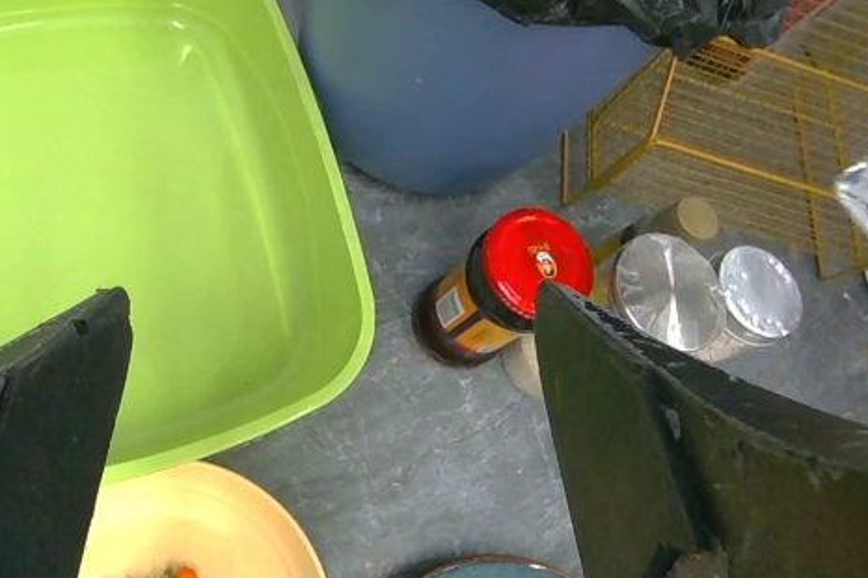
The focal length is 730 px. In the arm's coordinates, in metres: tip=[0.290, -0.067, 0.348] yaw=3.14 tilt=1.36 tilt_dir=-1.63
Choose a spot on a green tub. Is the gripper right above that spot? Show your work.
Green tub: at (66, 109)
Where the gripper would land: (212, 493)
Error right in the picture ≈ -0.121 m
Error up in the picture ≈ 0.256 m
Picture right, in the arm's axes = (cos(yaw), sin(yaw)) = (cos(3.14), sin(3.14)) = (-1.000, 0.002)
Picture up, in the arm's axes = (-sin(yaw), cos(yaw)) = (-0.002, -1.000)
Move = error right × picture right + error up × picture up = -0.121 × (-1.000, 0.002) + 0.256 × (-0.002, -1.000) = (0.120, -0.256) m
New position = tip + move = (0.290, -0.067) + (0.120, -0.256) = (0.410, -0.323) m
Length of the move = √(0.120² + (-0.256)²) = 0.283 m
Lined up (within 0.02 m)? 0.283 ≥ 0.02, so no
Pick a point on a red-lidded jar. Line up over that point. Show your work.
Red-lidded jar: at (475, 308)
Where the gripper would land: (212, 493)
Error right in the picture ≈ 0.140 m
Error up in the picture ≈ 0.095 m
Picture right, in the arm's axes = (cos(yaw), sin(yaw)) = (cos(3.14), sin(3.14)) = (-1.000, 0.002)
Picture up, in the arm's axes = (-sin(yaw), cos(yaw)) = (-0.002, -1.000)
Move = error right × picture right + error up × picture up = 0.140 × (-1.000, 0.002) + 0.095 × (-0.002, -1.000) = (-0.140, -0.095) m
New position = tip + move = (0.290, -0.067) + (-0.140, -0.095) = (0.150, -0.162) m
Length of the move = √((-0.140)² + (-0.095)²) = 0.169 m
Lined up to begin with (within 0.02 m)? 0.169 ≥ 0.02, so no
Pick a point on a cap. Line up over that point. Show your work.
Cap: at (529, 247)
Where the gripper would land: (212, 493)
Error right in the picture ≈ 0.159 m
Error up in the picture ≈ 0.119 m
Picture right, in the arm's axes = (cos(yaw), sin(yaw)) = (cos(3.14), sin(3.14)) = (-1.000, 0.002)
Picture up, in the arm's axes = (-sin(yaw), cos(yaw)) = (-0.002, -1.000)
Move = error right × picture right + error up × picture up = 0.159 × (-1.000, 0.002) + 0.119 × (-0.002, -1.000) = (-0.159, -0.119) m
New position = tip + move = (0.290, -0.067) + (-0.159, -0.119) = (0.131, -0.186) m
Length of the move = √((-0.159)² + (-0.119)²) = 0.199 m
Lined up to begin with (within 0.02 m)? 0.199 ≥ 0.02, so no
